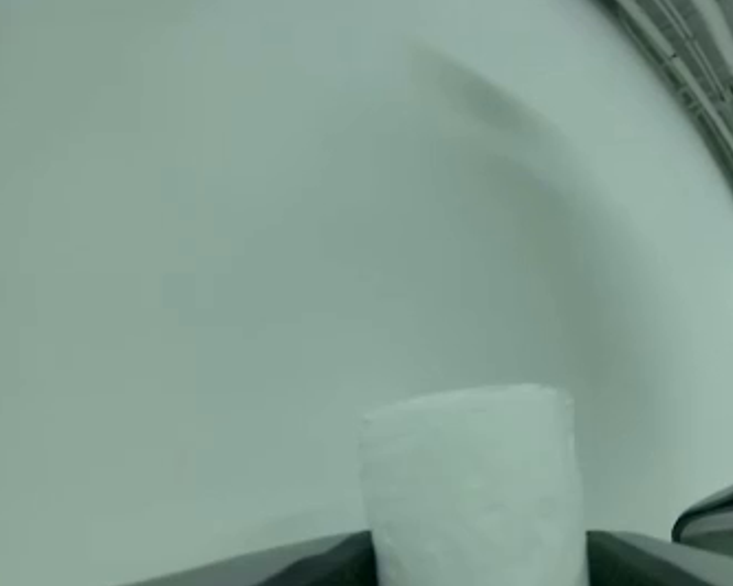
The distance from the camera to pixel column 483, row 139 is 24.6 centimetres.
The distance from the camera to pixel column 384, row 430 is 7.4 centimetres.
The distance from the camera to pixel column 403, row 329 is 16.4 centimetres.
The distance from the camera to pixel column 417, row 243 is 18.6 centimetres.
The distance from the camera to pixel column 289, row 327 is 14.6 centimetres.
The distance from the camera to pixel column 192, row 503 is 11.1 centimetres.
